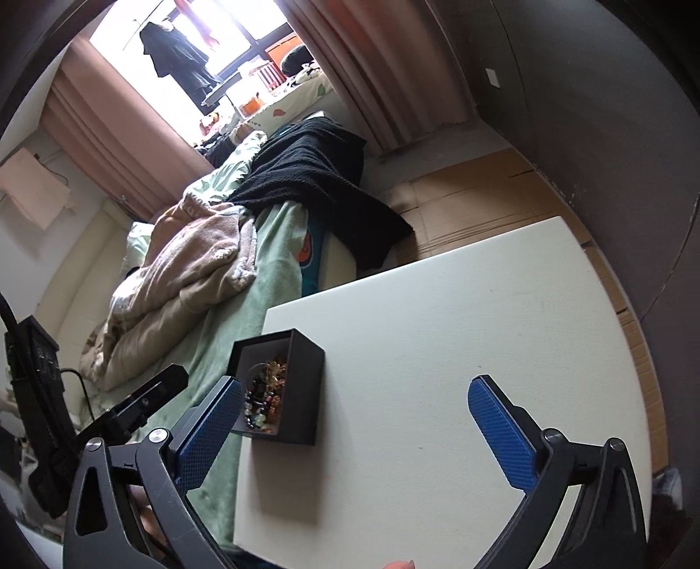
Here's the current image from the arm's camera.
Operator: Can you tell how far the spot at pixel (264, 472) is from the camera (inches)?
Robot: 10.2 inches
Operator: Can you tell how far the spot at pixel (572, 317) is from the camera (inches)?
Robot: 7.3 inches
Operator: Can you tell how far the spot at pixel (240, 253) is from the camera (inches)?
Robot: 21.1 inches
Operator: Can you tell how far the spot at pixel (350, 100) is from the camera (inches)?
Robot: 44.0 inches
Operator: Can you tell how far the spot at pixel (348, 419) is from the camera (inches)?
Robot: 9.9 inches
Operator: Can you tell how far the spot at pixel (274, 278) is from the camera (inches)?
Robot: 19.3 inches
